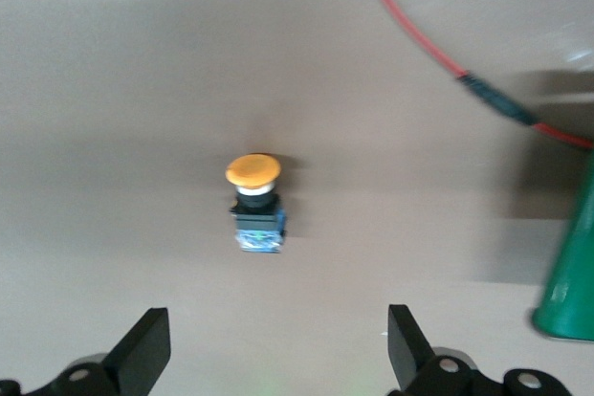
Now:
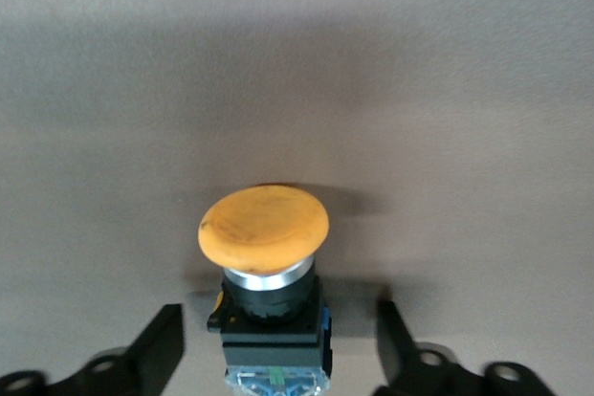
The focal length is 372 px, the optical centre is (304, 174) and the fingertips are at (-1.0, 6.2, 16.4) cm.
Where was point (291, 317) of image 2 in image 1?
[264, 208]
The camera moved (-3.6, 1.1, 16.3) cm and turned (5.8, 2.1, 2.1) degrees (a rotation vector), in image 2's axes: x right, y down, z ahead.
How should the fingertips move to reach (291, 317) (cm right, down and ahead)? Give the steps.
Match in image 1: (264, 208)
Lens distortion: small
With the camera's turn undone = (264, 208) rotated by (-5.8, -2.1, -2.1) degrees = (251, 248)
Shift in y = 248 - 317 = -69 px
Pixels from centre = 248 - 174 = 74 px
Depth = (focal length × move down - pixels from centre × move ahead) / shift = (372 × 1.1 - 74 × 16.3) / (-69) = (409.2 - 1206.2) / (-69) = -797 / (-69) = 11.6 cm
Right of the camera = (x - centre x) × depth / focal length = (291 - 304) × 11.6 / 372 = -0.4 cm
Down from the camera = (y - centre y) × depth / focal length = (317 - 174) × 11.6 / 372 = 4.5 cm
Offset = (right, down, depth) - fingertips = (-0.4, 4.5, 11.6) - (-1.0, 6.2, 16.4) = (0.6, -1.7, -4.8) cm
If I closed now, would that point be between the fingertips? no
